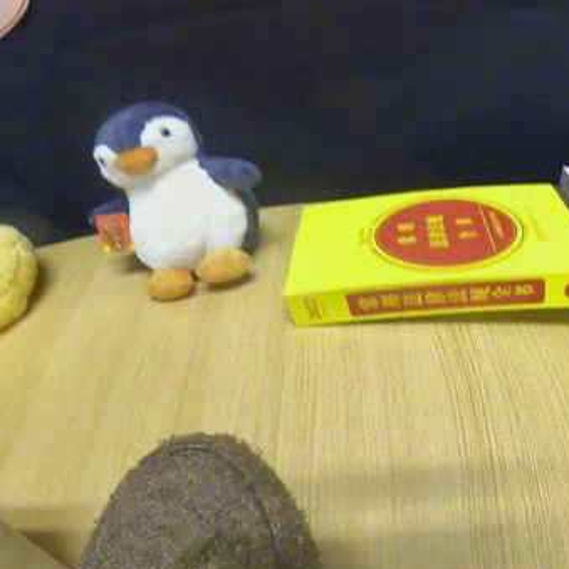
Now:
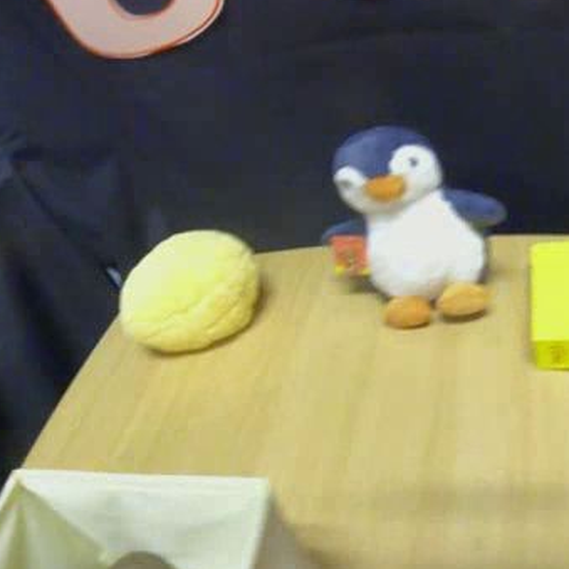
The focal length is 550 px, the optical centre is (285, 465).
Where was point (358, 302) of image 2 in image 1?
[131, 281]
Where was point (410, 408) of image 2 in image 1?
[160, 377]
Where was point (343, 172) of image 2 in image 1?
[98, 149]
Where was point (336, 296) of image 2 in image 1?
[111, 277]
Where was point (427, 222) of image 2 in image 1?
[183, 191]
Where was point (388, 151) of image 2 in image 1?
[140, 124]
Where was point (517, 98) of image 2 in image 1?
[299, 67]
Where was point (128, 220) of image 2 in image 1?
out of view
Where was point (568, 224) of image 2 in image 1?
[355, 189]
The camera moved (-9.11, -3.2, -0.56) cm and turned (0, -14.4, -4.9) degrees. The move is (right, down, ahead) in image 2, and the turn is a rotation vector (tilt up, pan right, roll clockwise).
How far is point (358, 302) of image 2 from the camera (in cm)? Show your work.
Match in image 1: (131, 281)
Lens distortion: too large to triangulate
Depth by eye ≈ 57.8 cm
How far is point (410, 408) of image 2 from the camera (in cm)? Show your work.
Match in image 1: (160, 377)
Lens distortion: too large to triangulate
Depth by eye ≈ 47.0 cm
